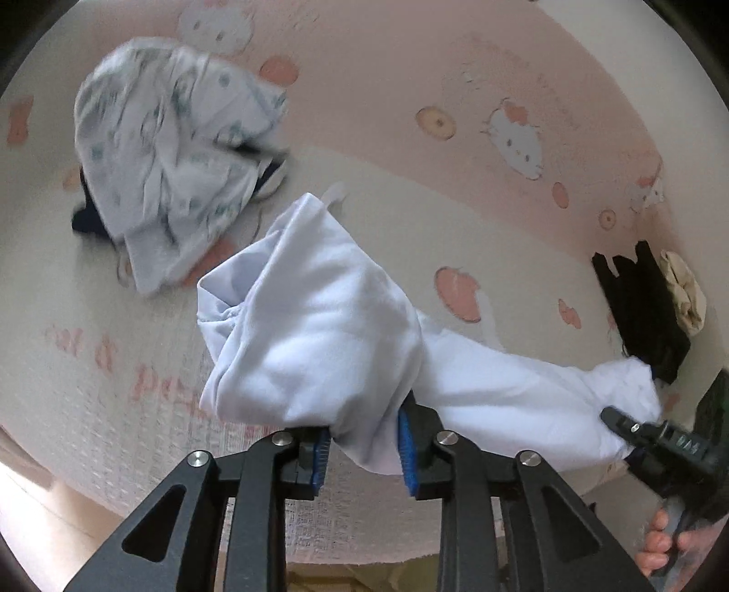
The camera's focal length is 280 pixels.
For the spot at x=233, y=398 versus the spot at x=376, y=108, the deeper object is the spot at x=376, y=108.
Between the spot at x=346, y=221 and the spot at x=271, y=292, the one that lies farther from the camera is the spot at x=346, y=221.
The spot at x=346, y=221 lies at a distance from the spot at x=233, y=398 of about 22 cm.
